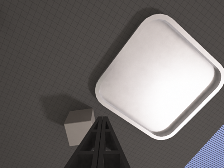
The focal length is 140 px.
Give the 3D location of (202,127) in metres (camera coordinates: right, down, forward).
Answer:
(0.196, 0.095, 0.312)

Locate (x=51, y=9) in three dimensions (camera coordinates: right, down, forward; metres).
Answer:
(-0.096, -0.118, 0.228)

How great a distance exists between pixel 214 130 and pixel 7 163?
459mm

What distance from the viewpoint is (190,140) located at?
0.320 meters

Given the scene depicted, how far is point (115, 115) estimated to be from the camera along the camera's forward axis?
0.955ft

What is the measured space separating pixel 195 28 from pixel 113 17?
142 mm

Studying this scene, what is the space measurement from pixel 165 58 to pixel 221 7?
0.395 ft

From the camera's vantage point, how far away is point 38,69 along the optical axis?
25.5 centimetres

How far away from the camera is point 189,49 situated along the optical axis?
256 mm

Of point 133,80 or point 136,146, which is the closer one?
point 133,80

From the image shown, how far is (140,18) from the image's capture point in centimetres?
23.9

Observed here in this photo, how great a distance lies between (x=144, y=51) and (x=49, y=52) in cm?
16.5

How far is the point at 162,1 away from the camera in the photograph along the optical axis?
233 millimetres

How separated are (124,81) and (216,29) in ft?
0.603

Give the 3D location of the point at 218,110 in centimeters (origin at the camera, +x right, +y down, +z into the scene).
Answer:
(22.2, 5.6, 30.1)

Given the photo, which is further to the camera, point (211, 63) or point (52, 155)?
point (52, 155)

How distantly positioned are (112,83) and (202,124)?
21.8cm

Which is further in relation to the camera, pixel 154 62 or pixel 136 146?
pixel 136 146

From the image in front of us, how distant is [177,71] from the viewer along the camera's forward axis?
0.267 m

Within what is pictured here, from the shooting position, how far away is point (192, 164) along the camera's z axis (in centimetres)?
119.6

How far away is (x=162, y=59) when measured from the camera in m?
0.259
